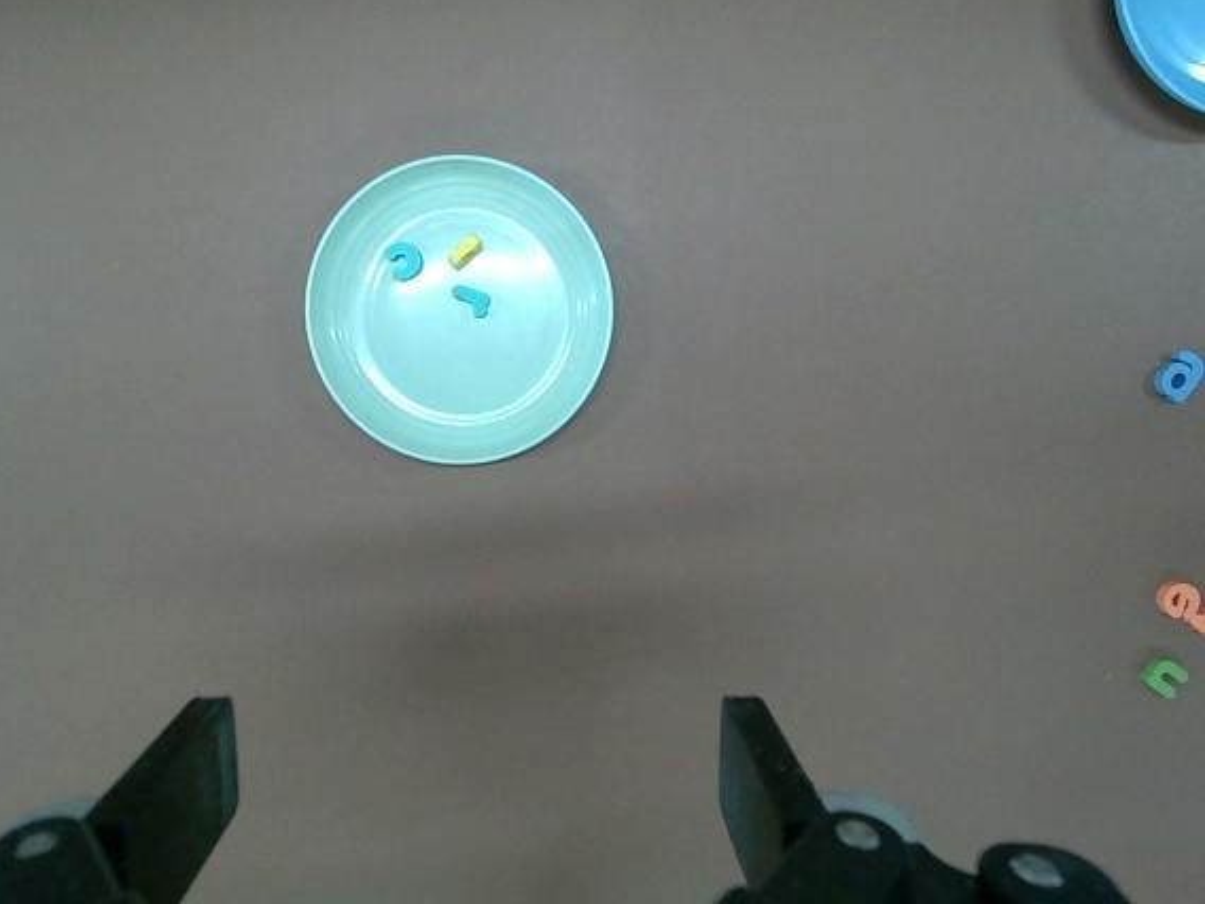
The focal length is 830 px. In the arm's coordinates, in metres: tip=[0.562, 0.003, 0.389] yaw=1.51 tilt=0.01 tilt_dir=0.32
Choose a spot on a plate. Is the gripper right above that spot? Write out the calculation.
Plate: at (463, 363)
Spot straight below the gripper: (516, 443)
Offset right in the picture ≈ -0.034 m
Offset up in the picture ≈ 0.052 m
Picture right, in the arm's axes = (cos(yaw), sin(yaw)) = (cos(1.51), sin(1.51)) = (0.061, 0.998)
Picture up, in the arm's axes = (-sin(yaw), cos(yaw)) = (-0.998, 0.061)
Move = offset right * picture right + offset up * picture up = -0.034 * (0.061, 0.998) + 0.052 * (-0.998, 0.061) = (-0.054, -0.031) m
Target = tip + move = (0.562, 0.003) + (-0.054, -0.031) = (0.508, -0.028) m
Length of the move = sqrt((-0.054)^2 + (-0.031)^2) = 0.062 m
Lined up (within 0.02 m)? 0.062 >= 0.02, so no
